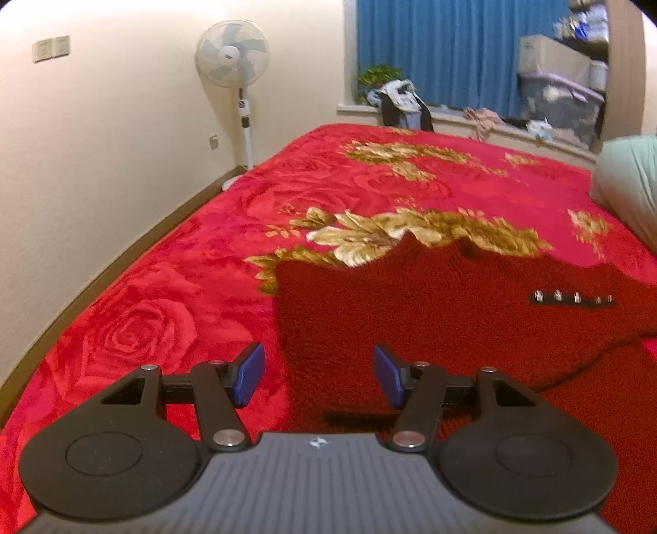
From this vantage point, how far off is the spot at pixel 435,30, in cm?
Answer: approximately 167.0 cm
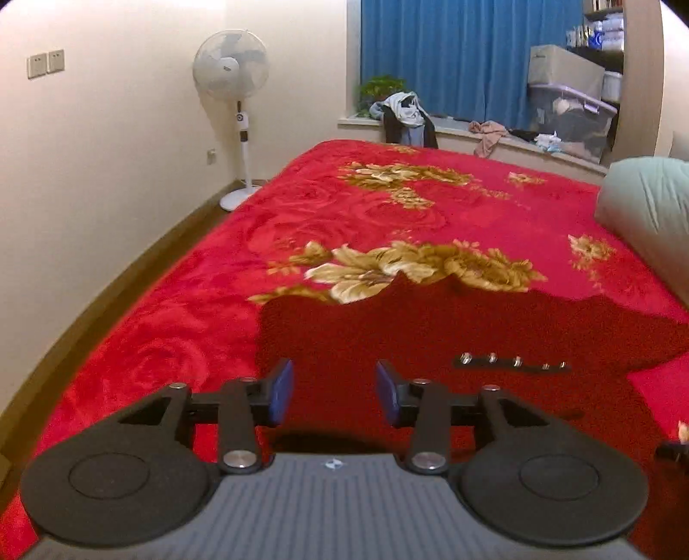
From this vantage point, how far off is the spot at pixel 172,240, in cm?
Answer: approximately 154.9 cm
